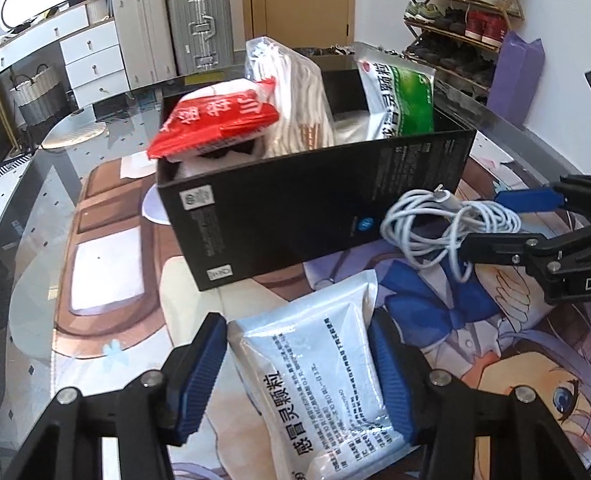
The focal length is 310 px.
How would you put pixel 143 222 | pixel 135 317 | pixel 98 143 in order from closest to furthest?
pixel 135 317
pixel 143 222
pixel 98 143

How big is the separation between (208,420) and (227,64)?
1885 millimetres

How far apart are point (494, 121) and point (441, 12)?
4.815 feet

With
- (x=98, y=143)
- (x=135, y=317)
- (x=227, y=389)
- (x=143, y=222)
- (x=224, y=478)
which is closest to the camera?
(x=224, y=478)

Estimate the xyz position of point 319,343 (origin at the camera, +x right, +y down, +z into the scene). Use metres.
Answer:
(0.009, 0.038, 0.108)

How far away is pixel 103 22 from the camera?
3.547ft

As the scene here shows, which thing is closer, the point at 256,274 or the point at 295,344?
the point at 295,344

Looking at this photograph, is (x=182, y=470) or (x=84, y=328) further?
(x=84, y=328)

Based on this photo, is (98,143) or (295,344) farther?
(98,143)

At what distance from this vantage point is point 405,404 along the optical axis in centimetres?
7.0

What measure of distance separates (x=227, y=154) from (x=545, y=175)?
0.346 m

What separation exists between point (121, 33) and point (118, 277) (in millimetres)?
1735

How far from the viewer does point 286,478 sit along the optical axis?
0.078 m

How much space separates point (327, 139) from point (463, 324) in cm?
13.5

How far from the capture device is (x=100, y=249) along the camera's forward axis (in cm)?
18.6

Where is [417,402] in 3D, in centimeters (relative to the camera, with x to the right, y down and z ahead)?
(3.2, 4.3, 6.8)

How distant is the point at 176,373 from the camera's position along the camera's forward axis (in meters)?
0.078

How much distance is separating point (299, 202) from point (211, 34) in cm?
175.6

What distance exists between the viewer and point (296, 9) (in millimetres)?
1865

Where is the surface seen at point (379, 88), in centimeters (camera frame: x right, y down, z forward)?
(4.6, -8.2, 14.7)

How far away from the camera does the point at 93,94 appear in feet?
4.429

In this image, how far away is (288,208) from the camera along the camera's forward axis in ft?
0.471

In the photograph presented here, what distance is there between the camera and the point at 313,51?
1.135 meters
